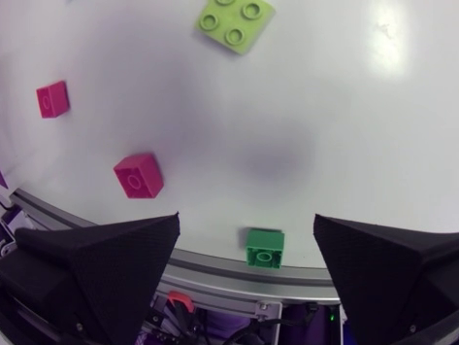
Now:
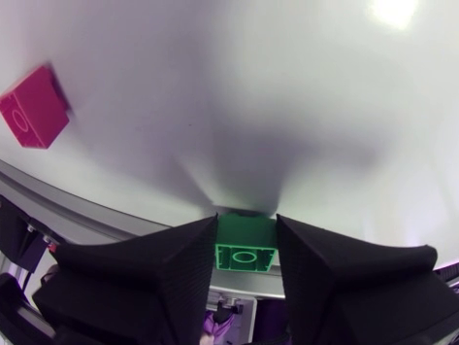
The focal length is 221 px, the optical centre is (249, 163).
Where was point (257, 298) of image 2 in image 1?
[283, 303]
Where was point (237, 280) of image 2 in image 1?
[267, 288]
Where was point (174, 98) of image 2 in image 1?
[228, 174]
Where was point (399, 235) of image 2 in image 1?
hidden
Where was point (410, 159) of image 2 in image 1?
[354, 188]
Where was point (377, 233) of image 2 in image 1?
hidden
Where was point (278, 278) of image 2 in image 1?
[297, 286]
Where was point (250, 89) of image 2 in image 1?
[261, 167]
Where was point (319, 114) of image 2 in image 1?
[293, 174]
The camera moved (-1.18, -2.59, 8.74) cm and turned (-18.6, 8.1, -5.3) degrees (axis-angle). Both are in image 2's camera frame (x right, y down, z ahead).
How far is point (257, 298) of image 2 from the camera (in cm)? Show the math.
In image 1: (283, 303)
Lens distortion: too large to triangulate
Depth by eye ≈ 14.5 cm
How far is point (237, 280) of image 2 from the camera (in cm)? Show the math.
In image 1: (267, 288)
Lens distortion: too large to triangulate
Depth by eye ≈ 13.9 cm
